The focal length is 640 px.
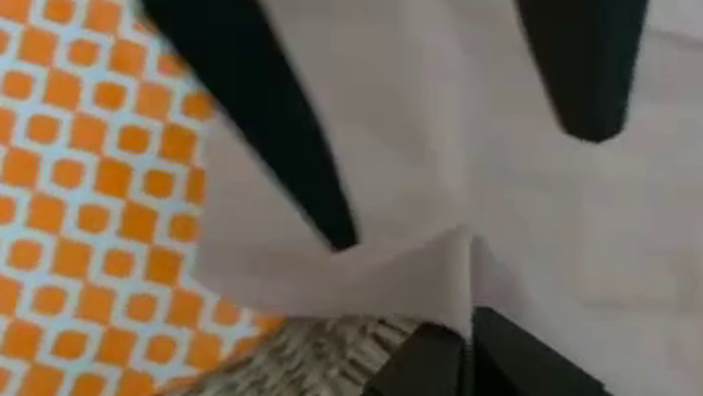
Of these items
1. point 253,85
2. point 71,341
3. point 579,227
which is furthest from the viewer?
point 579,227

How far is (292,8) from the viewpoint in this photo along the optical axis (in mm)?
233

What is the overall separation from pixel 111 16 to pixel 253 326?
11.4 centimetres

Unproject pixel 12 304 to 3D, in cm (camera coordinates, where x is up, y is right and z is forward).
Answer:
(-3.3, -10.3, 20.0)

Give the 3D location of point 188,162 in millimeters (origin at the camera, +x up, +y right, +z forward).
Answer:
(11, -53, 214)

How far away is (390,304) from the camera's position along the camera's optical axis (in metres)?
0.206

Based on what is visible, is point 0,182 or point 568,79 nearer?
point 568,79

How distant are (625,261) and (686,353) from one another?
0.139 feet

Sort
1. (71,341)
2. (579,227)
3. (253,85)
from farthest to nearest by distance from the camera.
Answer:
(579,227) > (71,341) > (253,85)

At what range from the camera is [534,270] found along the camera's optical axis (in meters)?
0.229

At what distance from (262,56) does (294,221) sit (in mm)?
140

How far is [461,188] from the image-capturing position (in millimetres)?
231

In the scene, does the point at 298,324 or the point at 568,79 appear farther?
the point at 298,324

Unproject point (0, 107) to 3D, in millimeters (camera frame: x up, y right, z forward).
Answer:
(29, -112, 212)

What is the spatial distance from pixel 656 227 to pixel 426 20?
0.119 meters

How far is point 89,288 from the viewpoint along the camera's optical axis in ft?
0.667

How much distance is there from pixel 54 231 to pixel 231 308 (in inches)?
2.42

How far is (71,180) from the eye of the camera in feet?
0.688

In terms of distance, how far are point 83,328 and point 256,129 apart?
0.153m

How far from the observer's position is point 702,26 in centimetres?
25.2

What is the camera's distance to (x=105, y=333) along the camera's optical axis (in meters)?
0.198

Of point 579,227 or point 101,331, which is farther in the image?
point 579,227

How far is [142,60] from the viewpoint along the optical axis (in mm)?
218
